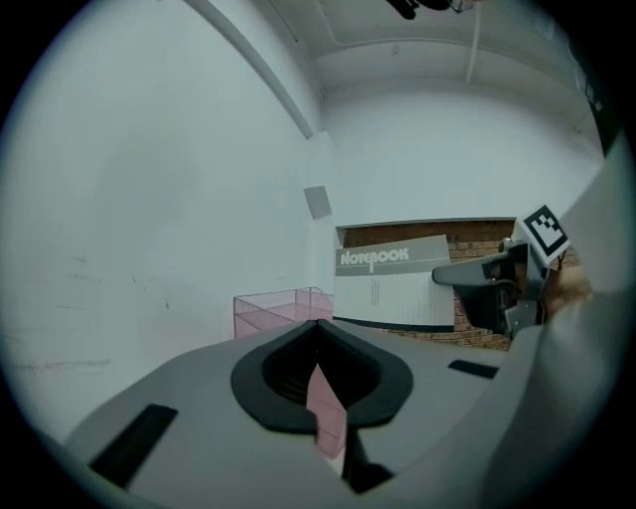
How much depth separates the spot at pixel (x=202, y=148) from the spot at pixel (x=381, y=156)?

589 mm.

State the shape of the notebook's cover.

The notebook's cover is rectangular.

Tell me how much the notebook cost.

Can't tell from the photo.

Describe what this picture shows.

A fisheye view from a gripper shows a notebook next to a pink mesh container, with another black gripper bearing a square marker at the right and white walls behind.

Distance from the notebook located at (x=393, y=282) to the spot at pixel (x=243, y=253)?

460 mm.

